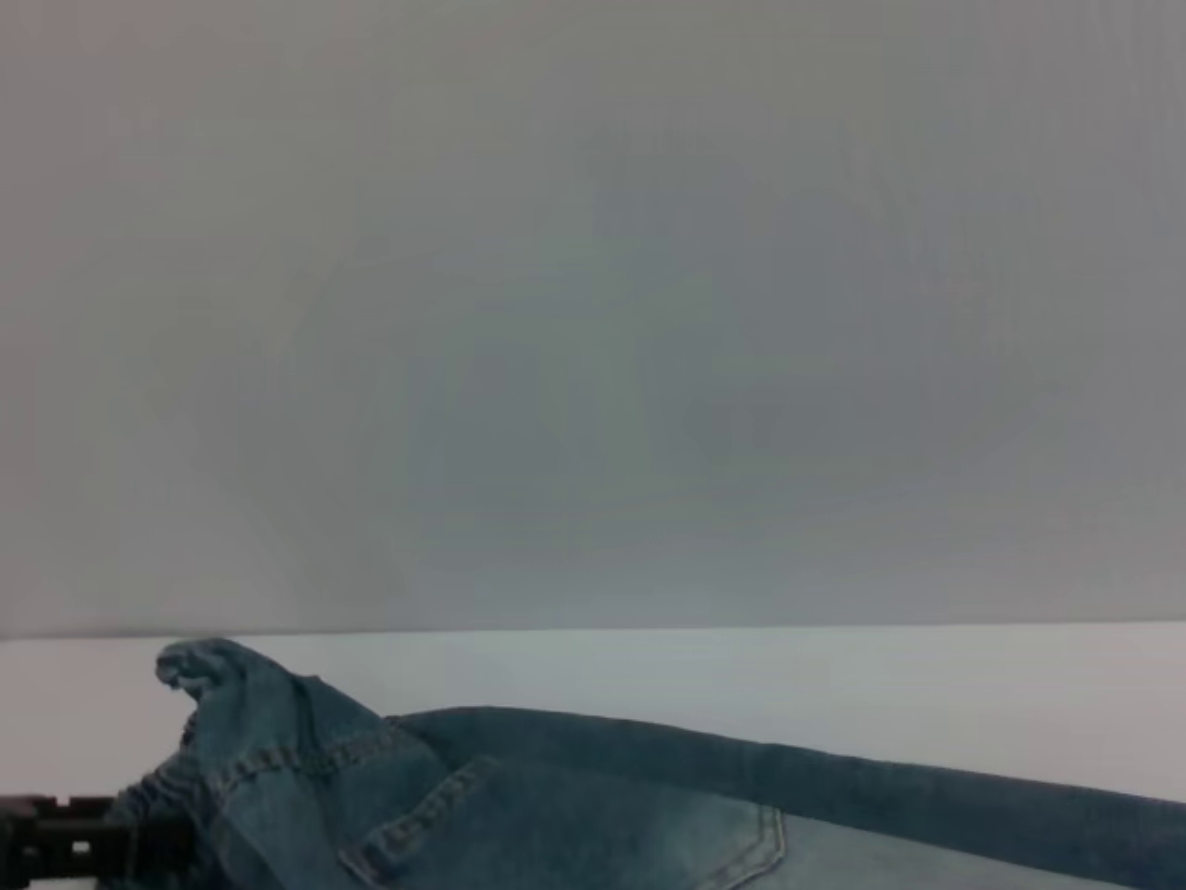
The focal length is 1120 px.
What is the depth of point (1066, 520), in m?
0.400
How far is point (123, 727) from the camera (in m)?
0.606
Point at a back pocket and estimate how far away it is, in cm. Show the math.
Pixel: (504, 824)
Edges: (388, 824), (781, 824)
Size in pixels = 781 - 388 = 393 px
Physical size ~ 13.8 cm
Depth = focal length * physical size / size in pixels = 1120 * 13.8 / 393 = 39.3 cm
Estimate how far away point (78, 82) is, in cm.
45.8
